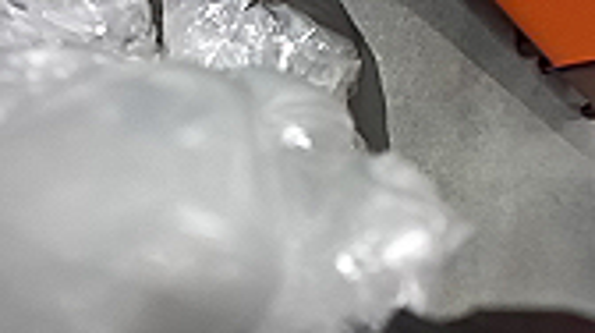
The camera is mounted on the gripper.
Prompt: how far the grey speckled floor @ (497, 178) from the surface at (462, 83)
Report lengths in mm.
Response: roughly 392 mm

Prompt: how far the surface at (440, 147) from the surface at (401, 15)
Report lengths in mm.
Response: roughly 403 mm

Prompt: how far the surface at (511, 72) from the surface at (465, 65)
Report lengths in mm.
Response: roughly 288 mm

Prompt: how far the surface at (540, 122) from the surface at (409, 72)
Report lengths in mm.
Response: roughly 800 mm

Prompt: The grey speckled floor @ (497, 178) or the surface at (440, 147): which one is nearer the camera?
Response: the surface at (440, 147)

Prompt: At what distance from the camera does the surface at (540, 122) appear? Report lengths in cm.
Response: roughly 131.9 cm

